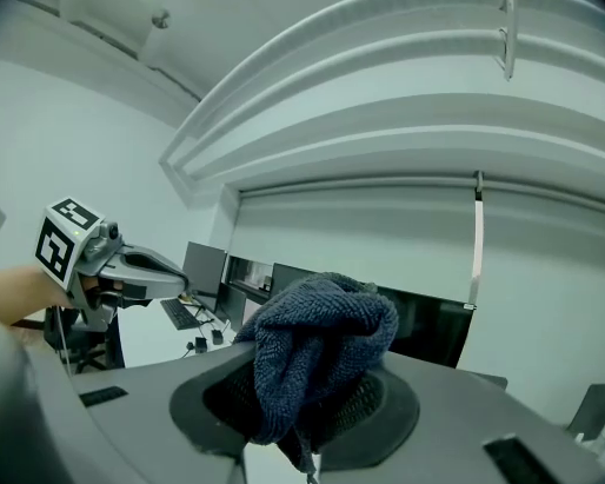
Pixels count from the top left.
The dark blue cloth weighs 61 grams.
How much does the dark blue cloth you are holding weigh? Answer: The dark blue cloth weighs 61 grams.
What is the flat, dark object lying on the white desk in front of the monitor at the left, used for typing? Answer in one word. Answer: Keyboard
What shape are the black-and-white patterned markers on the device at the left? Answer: The markers are square.
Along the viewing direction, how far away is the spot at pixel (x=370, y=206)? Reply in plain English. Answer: Looking through the camera, the spot at pixel (x=370, y=206) is about 96.2 centimetres away.
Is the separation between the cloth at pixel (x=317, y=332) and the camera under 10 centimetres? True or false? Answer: true
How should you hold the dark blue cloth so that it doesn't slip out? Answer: Pinch a thick fold firmly.
